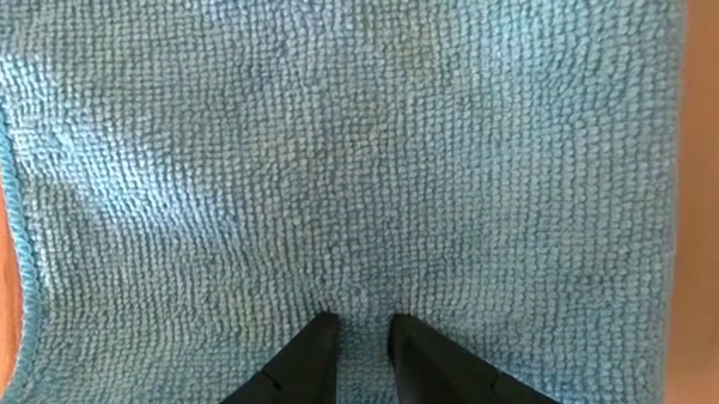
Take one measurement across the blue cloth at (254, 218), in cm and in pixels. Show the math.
Actual span ≈ 14.4 cm
Opposite edges: (9, 218), (673, 218)
Span in the image = 673 - 9 = 664 px
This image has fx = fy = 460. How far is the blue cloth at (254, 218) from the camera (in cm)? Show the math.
Depth = focal length × actual span / span in the image = 460 × 14.4 / 664 = 10.0 cm
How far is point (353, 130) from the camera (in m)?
0.096
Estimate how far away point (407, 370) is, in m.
0.091
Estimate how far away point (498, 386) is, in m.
0.069
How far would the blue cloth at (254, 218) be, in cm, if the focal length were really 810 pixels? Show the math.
Depth = focal length × actual span / span in the image = 810 × 14.4 / 664 = 17.6 cm
